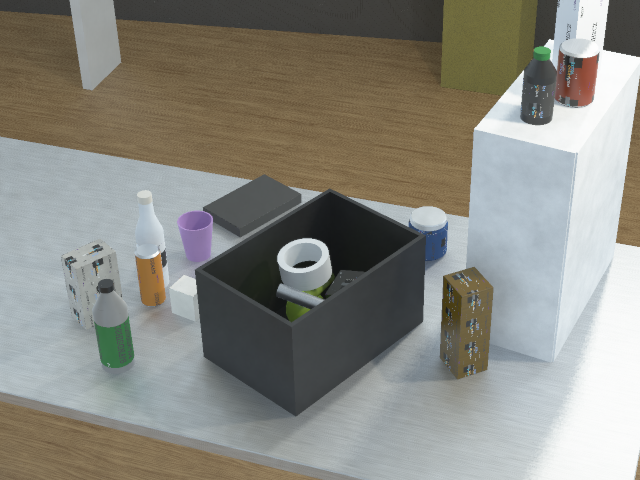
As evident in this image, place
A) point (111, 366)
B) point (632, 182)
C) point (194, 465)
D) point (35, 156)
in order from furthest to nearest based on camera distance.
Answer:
point (632, 182) → point (194, 465) → point (35, 156) → point (111, 366)

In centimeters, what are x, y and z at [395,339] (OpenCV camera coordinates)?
(15.4, 20.2, 247.4)

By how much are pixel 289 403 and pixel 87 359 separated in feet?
1.46

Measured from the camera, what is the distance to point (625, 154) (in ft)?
8.27

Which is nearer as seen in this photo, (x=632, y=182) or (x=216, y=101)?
(x=632, y=182)

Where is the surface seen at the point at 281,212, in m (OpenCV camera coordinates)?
(-0.091, -0.065, 2.865)

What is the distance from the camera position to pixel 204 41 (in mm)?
5733

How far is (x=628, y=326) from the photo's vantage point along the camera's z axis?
98.56 inches

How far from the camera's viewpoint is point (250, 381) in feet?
7.78

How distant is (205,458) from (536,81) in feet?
5.84

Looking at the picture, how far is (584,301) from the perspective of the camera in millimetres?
2540

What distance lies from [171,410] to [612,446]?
82.8cm

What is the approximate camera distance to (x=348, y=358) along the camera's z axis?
2368 mm

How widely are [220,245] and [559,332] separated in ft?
2.66

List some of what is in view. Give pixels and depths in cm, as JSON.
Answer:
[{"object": "can", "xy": [577, 72], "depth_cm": 222.2}]

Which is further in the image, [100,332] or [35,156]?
[35,156]

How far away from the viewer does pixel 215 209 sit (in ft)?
9.33

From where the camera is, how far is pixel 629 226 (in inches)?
173.94
